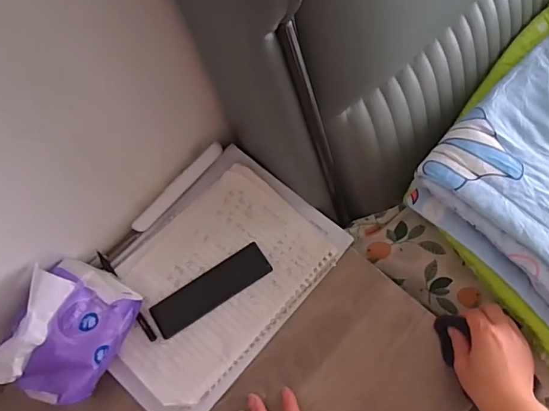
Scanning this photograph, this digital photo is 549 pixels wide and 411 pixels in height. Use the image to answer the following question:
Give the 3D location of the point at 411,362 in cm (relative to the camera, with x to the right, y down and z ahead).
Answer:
(15.0, 17.2, 46.6)

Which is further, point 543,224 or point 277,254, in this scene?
point 277,254

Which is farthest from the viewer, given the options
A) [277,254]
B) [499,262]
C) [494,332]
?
[277,254]

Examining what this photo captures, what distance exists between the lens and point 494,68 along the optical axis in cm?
53.2

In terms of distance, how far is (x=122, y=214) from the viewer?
54.9 centimetres

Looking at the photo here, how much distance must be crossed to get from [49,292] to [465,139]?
1.474 ft

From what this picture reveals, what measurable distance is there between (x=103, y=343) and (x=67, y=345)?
3.2 cm

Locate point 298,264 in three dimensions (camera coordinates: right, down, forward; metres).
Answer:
(0.029, 0.069, 0.514)

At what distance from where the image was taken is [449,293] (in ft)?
1.765

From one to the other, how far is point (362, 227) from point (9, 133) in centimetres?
39.5

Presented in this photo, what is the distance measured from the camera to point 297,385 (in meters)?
0.476

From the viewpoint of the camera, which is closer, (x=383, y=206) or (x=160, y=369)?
(x=160, y=369)

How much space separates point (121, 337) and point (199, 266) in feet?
0.363

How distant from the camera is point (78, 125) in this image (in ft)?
1.508

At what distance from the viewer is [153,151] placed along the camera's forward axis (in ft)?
1.759

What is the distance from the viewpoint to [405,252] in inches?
21.89

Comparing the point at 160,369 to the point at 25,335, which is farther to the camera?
the point at 160,369

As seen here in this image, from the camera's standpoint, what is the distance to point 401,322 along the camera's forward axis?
19.03 inches

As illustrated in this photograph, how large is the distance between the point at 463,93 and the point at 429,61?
8.2 centimetres

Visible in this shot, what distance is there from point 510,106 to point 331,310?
30.4 cm

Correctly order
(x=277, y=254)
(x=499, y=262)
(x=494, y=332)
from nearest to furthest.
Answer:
1. (x=494, y=332)
2. (x=499, y=262)
3. (x=277, y=254)

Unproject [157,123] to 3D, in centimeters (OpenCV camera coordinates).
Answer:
(-13.0, -9.2, 53.1)

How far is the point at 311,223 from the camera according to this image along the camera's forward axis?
0.540 metres
